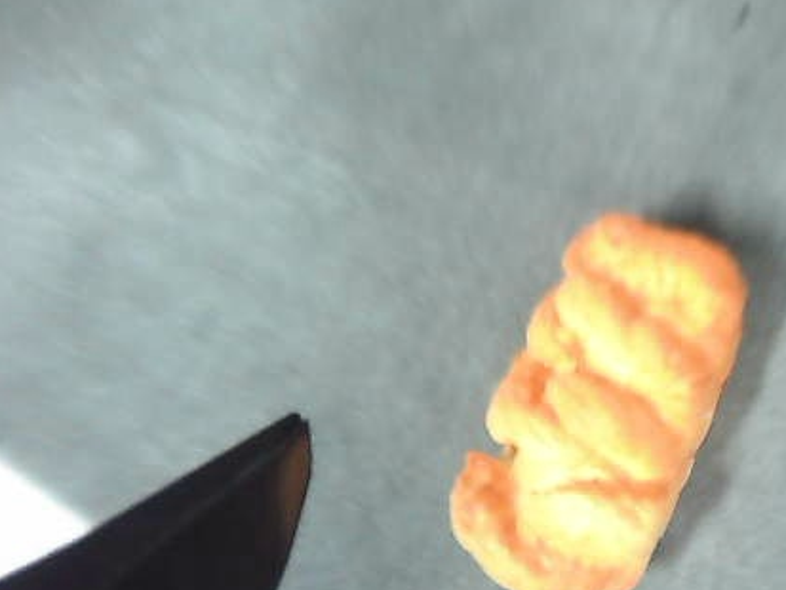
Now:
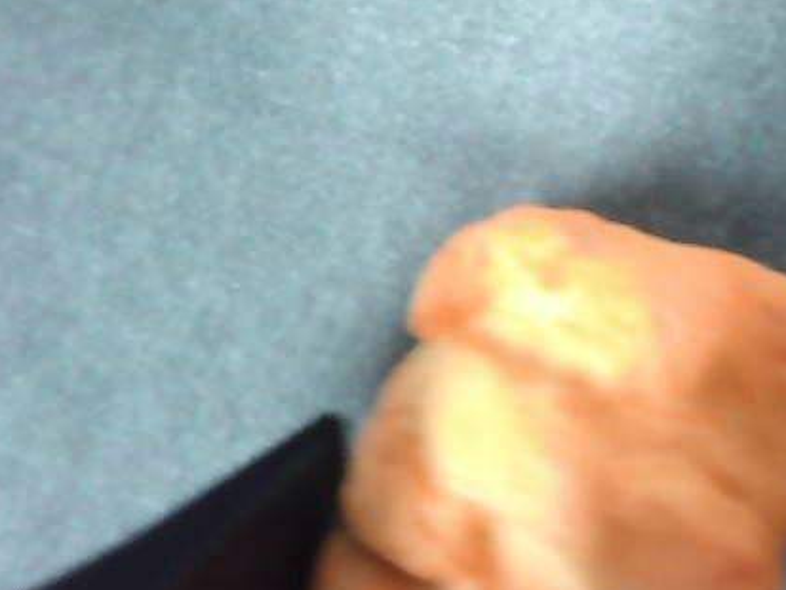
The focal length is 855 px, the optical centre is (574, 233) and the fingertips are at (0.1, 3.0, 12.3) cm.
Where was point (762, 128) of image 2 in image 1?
[752, 189]
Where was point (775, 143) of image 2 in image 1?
[759, 197]
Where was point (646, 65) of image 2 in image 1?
[698, 155]
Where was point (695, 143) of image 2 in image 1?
[718, 195]
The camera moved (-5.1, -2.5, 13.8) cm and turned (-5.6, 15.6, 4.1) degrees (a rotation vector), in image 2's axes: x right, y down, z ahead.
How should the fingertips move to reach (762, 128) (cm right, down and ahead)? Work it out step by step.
In image 1: (752, 189)
Lens distortion: small
Corrected for the turn = (752, 189) rotated by (5.6, -15.6, -4.1) degrees = (511, 101)
Parallax in x = 511 − 762 = -251 px
Pixels from centre = 511 − 574 = -63 px
Depth = (focal length × move right − pixels from centre × move ahead) / parallax = (855 × (-5.1) − (-63) × 13.8) / (-251) = (-4360.5 − (-869.4)) / (-251) = -3491.1 / (-251) = 13.9 cm
Right of the camera = (x − centre x) × depth / focal length = (762 − 574) × 13.9 / 855 = 3.1 cm
Down from the camera = (y − centre y) × depth / focal length = (128 − 233) × 13.9 / 855 = -1.7 cm
Offset = (right, down, depth) − fingertips = (3.1, -1.7, 13.9) − (0.1, 3.0, 12.3) = (3.0, -4.7, 1.6) cm
Is that point where the fingertips would close? no
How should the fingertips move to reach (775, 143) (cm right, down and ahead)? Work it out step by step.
In image 1: (759, 197)
Lens distortion: small
Corrected for the turn = (759, 197) rotated by (5.6, -15.6, -4.1) degrees = (518, 109)
Parallax in x = 518 − 775 = -257 px
Pixels from centre = 518 − 574 = -56 px
Depth = (focal length × move right − pixels from centre × move ahead) / parallax = (855 × (-5.1) − (-56) × 13.8) / (-257) = (-4360.5 − (-772.8)) / (-257) = -3587.7 / (-257) = 14.0 cm
Right of the camera = (x − centre x) × depth / focal length = (775 − 574) × 14.0 / 855 = 3.3 cm
Down from the camera = (y − centre y) × depth / focal length = (143 − 233) × 14.0 / 855 = -1.5 cm
Offset = (right, down, depth) − fingertips = (3.3, -1.5, 14.0) − (0.1, 3.0, 12.3) = (3.2, -4.5, 1.7) cm
Is that point where the fingertips would close? no
